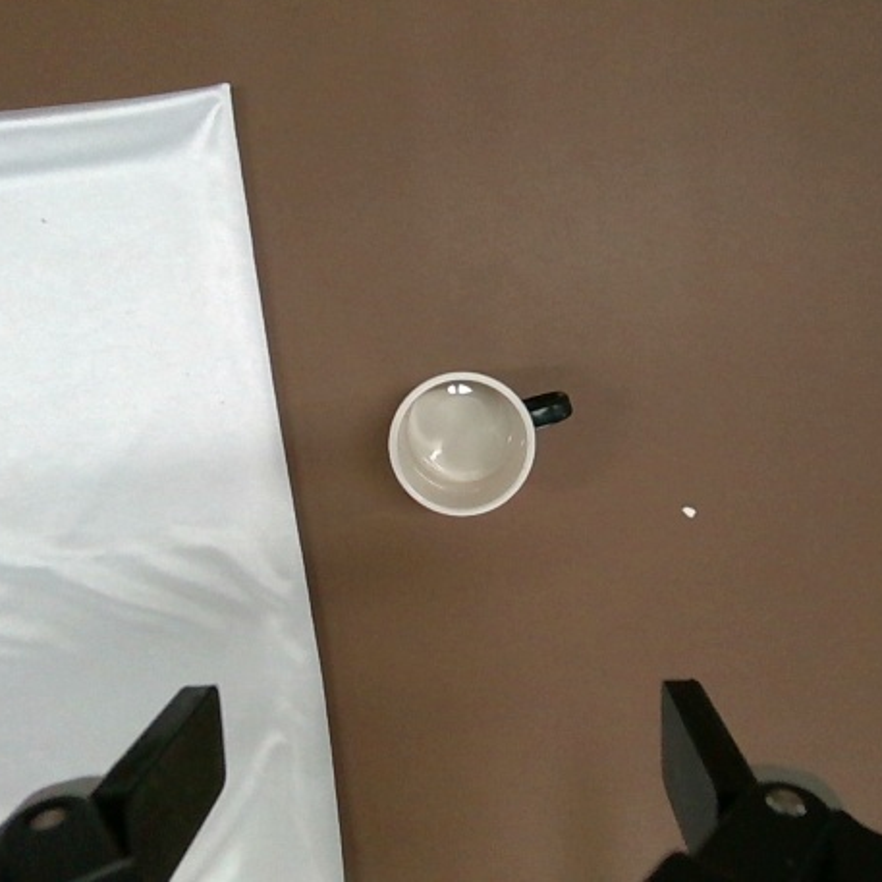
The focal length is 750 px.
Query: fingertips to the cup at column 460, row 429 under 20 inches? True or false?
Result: true
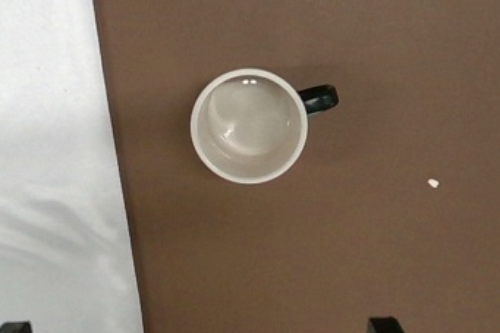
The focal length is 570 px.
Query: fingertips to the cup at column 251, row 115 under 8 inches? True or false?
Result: false
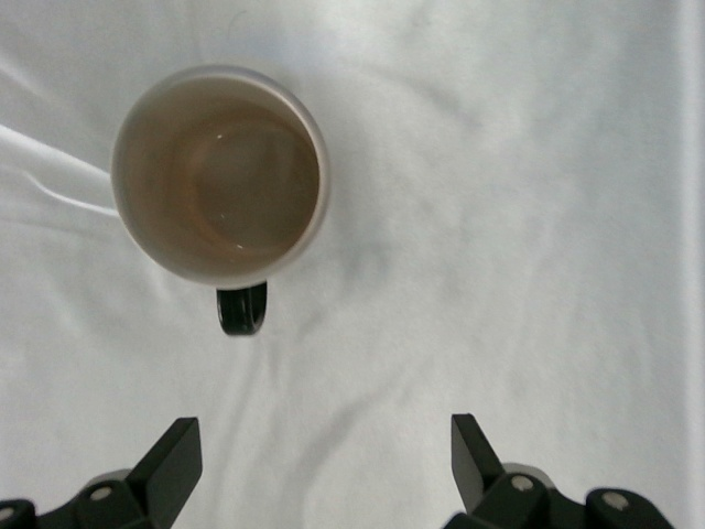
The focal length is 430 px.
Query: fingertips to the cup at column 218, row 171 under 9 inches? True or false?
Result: true
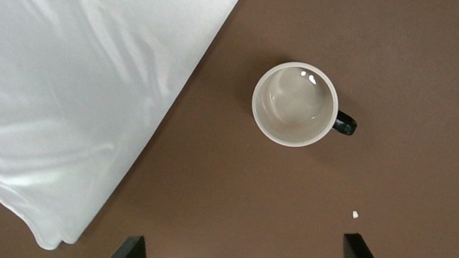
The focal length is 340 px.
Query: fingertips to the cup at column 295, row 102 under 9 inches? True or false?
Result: false
